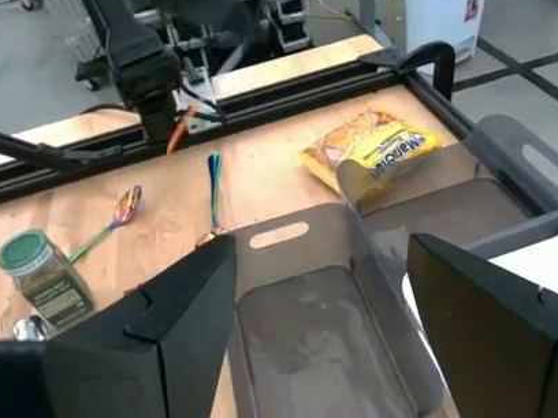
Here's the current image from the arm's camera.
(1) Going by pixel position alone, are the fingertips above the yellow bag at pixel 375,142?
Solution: No.
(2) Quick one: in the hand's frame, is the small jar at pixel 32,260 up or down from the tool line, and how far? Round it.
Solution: The up/down offset of the small jar at pixel 32,260 from the tool axis, in the end effector's frame, is 15 centimetres down.
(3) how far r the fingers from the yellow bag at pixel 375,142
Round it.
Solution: The yellow bag at pixel 375,142 is located 44 centimetres from the end effector's fingertips.
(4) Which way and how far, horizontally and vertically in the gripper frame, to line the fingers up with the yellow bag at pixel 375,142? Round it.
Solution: To center the yellow bag at pixel 375,142 on the tool axis, the gripper moves 10 centimetres to the right and 9 centimetres down.
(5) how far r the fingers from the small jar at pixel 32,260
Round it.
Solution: The small jar at pixel 32,260 is located 37 centimetres from the end effector's fingertips.
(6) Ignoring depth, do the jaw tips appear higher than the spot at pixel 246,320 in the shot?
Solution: Yes.
